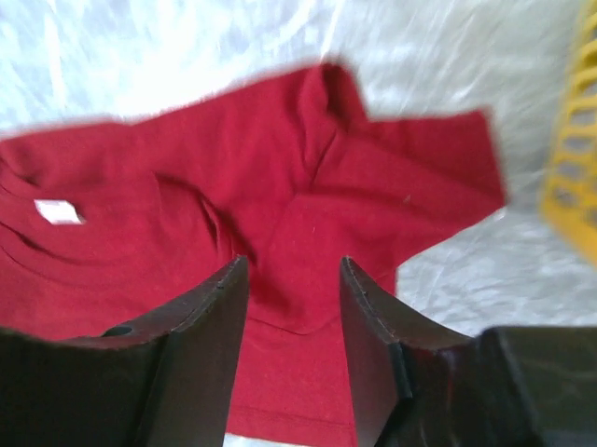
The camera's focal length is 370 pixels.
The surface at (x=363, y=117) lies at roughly 9.8 in from the camera.
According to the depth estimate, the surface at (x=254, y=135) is 10.1 in from the camera.
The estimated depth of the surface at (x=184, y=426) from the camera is 2.9 in.
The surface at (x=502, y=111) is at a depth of 9.2 in.
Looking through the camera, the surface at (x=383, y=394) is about 2.5 in away.
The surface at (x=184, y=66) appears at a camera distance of 10.3 in.
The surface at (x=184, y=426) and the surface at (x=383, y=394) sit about 1.7 in from each other.
